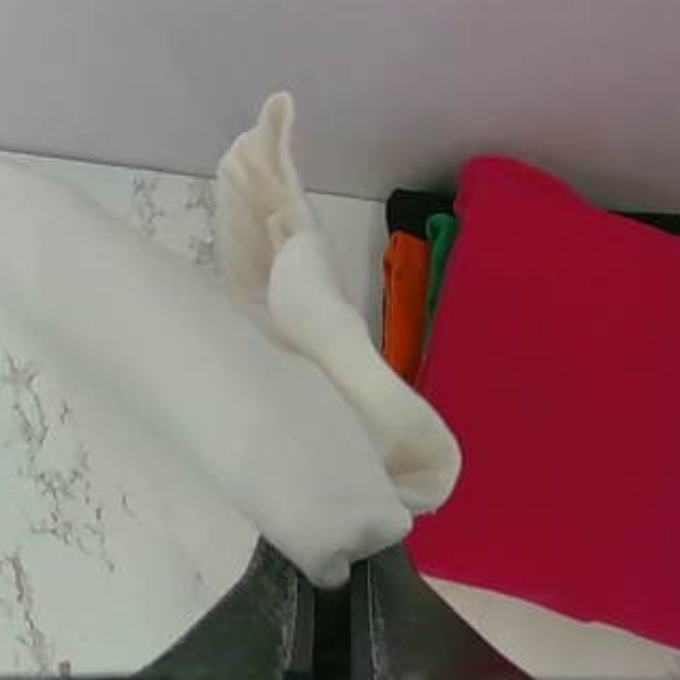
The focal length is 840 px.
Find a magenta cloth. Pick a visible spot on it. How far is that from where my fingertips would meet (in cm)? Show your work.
Where the fingertips would meet: pixel (336, 525), depth ~ 14.9 cm
Magenta cloth: pixel (623, 373), depth ~ 45.4 cm
Ahead = object depth - fingertip depth = 45.4 - 14.9 = 30.5 cm
Right of the fingertips ~ 15.2 cm
Down from the fingertips ~ -4.0 cm
Straight-line distance = sqrt(ahead**2 + right**2 + down**2) = sqrt(30.5**2 + 15.2**2 + (-4.0)**2) = 34.3 cm
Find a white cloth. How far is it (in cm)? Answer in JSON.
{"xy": [405, 433], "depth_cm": 14.1}
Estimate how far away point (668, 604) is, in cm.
45.7
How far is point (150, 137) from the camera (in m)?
0.52
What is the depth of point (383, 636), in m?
0.09
